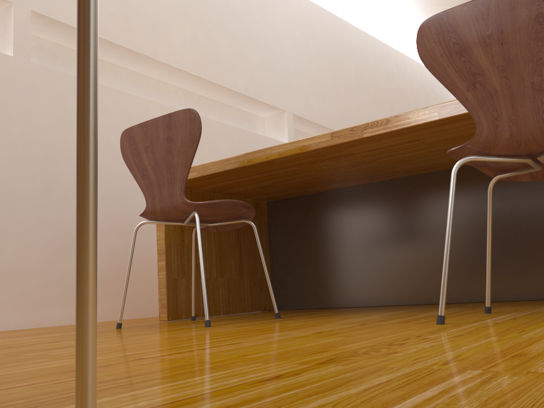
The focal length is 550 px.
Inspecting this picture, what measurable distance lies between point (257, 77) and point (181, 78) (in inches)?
27.7

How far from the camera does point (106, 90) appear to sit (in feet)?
9.42

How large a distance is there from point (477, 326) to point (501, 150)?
39cm

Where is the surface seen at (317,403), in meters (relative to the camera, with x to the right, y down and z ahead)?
(0.04, 0.16, 0.44)

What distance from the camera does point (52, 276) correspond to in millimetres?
2470

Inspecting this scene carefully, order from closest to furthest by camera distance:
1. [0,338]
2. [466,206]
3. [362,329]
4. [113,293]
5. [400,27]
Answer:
[362,329] < [0,338] < [466,206] < [113,293] < [400,27]

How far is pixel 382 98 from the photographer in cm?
587

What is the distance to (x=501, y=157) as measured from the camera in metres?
1.23

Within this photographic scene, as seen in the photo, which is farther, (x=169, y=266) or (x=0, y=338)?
(x=169, y=266)

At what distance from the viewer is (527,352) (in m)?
0.66

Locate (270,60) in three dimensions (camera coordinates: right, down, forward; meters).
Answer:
(-0.01, -1.09, 4.19)

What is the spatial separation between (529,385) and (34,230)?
234cm

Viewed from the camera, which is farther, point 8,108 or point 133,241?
point 8,108

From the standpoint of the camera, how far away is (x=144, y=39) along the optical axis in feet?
10.3

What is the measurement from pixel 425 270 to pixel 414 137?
0.76 metres

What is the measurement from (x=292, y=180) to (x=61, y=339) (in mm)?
1214

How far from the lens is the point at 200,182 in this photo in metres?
2.30

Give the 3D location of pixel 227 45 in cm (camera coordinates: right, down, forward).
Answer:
(-31, -108, 378)

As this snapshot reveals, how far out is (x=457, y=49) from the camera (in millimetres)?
1229

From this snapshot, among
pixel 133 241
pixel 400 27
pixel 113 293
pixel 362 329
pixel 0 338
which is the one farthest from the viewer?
pixel 400 27

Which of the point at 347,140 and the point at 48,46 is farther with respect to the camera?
the point at 48,46

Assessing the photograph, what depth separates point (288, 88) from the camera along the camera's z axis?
4.36 metres

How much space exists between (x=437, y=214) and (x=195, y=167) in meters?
1.03
